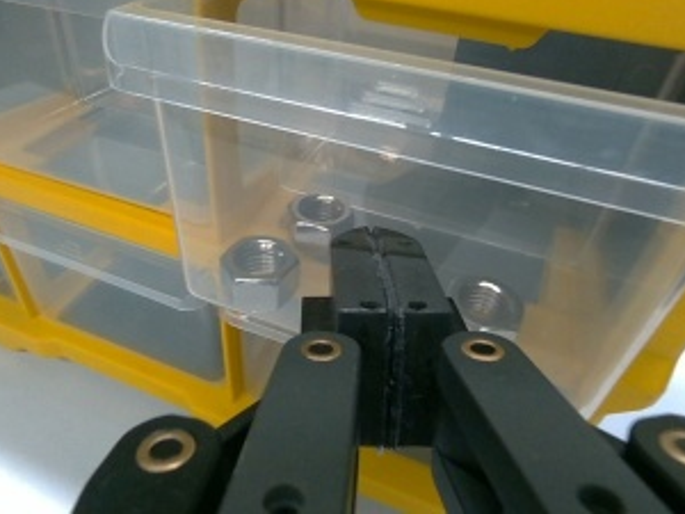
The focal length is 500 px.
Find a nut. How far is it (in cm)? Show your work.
Pixel: (259, 261)
Edge pixels: (222, 275), (297, 275)
Size in pixels = 297 − 222 = 75 px
Physical size ≈ 2.1 cm
Depth = focal length × physical size / size in pixels = 500 × 2.1 / 75 = 14.0 cm
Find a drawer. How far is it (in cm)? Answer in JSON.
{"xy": [74, 257], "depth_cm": 19.2}
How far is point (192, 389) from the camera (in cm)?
23.1
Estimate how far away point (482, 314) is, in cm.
11.2
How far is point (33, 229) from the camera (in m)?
0.20
